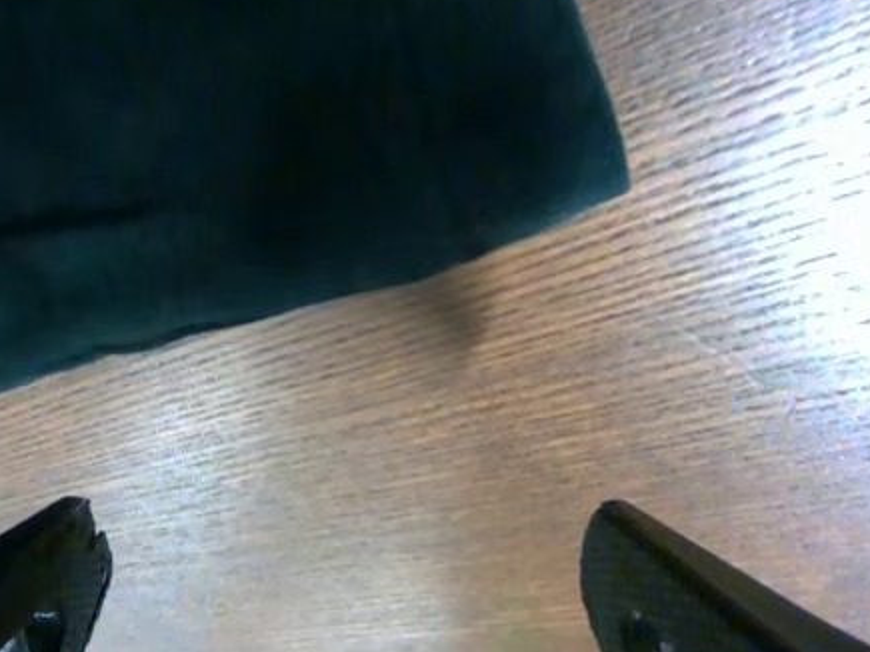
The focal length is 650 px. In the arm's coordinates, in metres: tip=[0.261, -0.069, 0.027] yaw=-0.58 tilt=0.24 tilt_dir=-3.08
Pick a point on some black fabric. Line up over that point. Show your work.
Black fabric: pixel (83, 147)
Going straight down, the gripper lands at: (380, 370)
Gap right in the image ≈ -0.051 m
Gap up in the image ≈ 0.043 m
Image right, in the arm's axes = (cos(yaw), sin(yaw)) = (cos(-0.58), sin(-0.58)) = (0.836, -0.548)
Image up, in the arm's axes = (-sin(yaw), cos(yaw)) = (0.548, 0.836)
Move = gap right · image right + gap up · image up = -0.051 · (0.836, -0.548) + 0.043 · (0.548, 0.836) = (-0.019, 0.064) m
New position = tip + move = (0.261, -0.069) + (-0.019, 0.064) = (0.242, -0.005) m
Distance to move = √((-0.019)² + 0.064²) = 0.067 m
Lined up already (within 0.02 m)? 0.067 ≥ 0.02, so no
